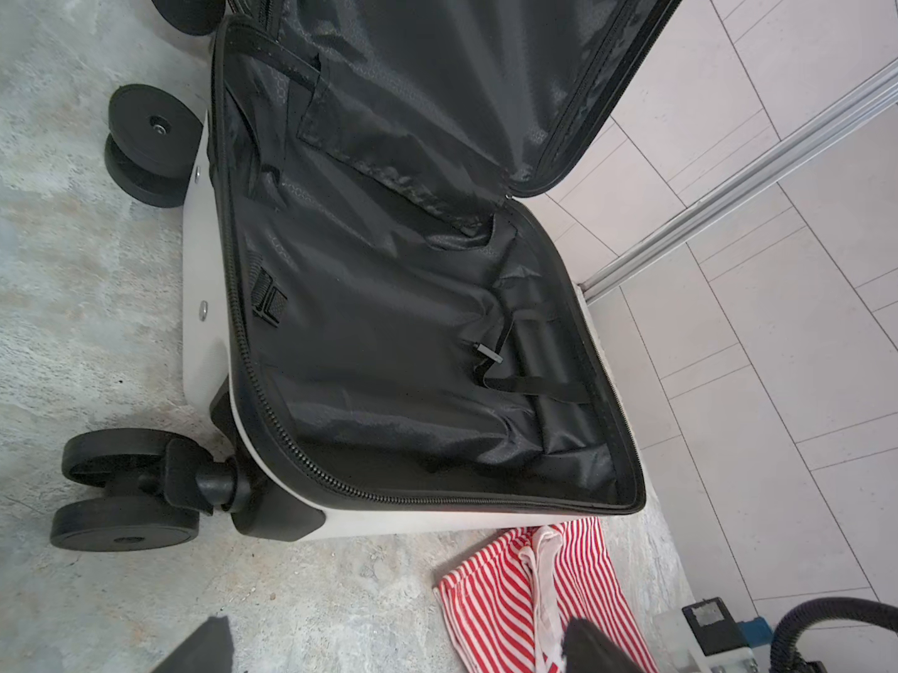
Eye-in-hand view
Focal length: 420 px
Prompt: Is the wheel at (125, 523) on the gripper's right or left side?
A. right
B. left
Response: B. left

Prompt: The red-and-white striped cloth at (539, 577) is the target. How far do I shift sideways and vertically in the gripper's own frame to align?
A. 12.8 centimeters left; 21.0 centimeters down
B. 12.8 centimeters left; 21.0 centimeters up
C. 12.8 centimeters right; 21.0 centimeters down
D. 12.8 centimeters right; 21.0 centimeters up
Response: C. 12.8 centimeters right; 21.0 centimeters down

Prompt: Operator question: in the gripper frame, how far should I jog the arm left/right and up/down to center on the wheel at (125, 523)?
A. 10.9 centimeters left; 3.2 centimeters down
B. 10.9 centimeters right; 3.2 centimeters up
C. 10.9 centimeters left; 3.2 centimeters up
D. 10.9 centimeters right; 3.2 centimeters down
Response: A. 10.9 centimeters left; 3.2 centimeters down

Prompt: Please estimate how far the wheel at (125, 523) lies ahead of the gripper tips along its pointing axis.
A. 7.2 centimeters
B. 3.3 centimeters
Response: A. 7.2 centimeters

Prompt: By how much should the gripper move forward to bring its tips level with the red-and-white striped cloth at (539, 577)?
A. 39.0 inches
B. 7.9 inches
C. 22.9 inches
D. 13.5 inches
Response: B. 7.9 inches

